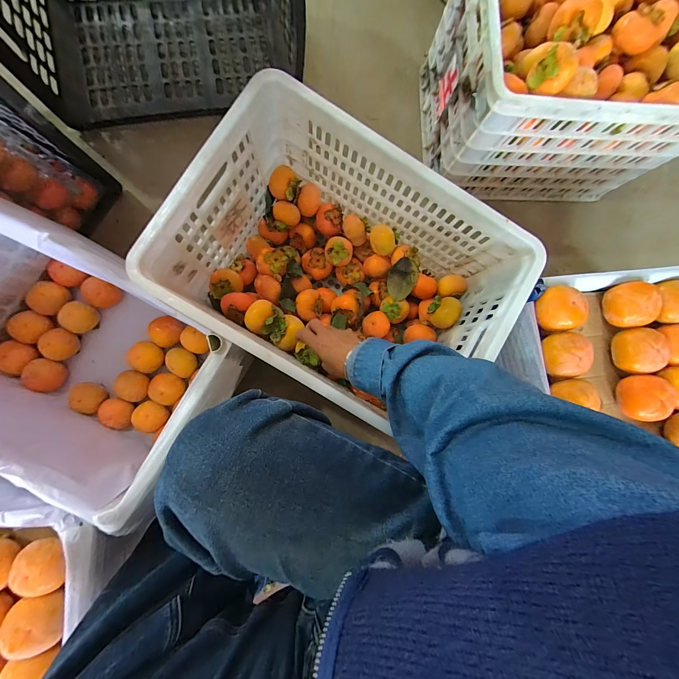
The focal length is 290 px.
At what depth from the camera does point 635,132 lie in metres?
0.500

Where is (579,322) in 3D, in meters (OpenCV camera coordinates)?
(0.335, -0.024, 0.409)

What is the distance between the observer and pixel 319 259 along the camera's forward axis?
60.6 centimetres

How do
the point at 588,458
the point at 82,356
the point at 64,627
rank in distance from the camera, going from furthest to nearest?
the point at 82,356, the point at 64,627, the point at 588,458

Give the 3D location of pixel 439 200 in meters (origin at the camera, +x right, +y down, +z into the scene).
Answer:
(0.147, -0.204, 0.432)

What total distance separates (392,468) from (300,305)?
0.340 m

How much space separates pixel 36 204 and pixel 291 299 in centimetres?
45.7

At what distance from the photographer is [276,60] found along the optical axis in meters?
0.651

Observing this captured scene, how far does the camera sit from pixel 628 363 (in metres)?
0.445

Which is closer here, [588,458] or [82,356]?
[588,458]

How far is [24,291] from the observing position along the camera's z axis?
20.43 inches

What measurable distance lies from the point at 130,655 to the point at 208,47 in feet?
3.314

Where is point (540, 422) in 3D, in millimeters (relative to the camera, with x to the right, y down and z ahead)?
(160, 66, 233)

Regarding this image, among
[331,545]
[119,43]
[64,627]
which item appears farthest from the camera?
[119,43]

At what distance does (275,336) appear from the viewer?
0.537m

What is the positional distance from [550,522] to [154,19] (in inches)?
41.61

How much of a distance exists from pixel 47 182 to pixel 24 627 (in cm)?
63.3

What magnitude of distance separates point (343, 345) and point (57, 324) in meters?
0.546

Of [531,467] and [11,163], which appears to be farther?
[11,163]

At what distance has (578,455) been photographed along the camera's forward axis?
181 mm

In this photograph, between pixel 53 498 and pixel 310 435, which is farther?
pixel 53 498

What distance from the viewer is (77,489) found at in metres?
0.377

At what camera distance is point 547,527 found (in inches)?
6.30
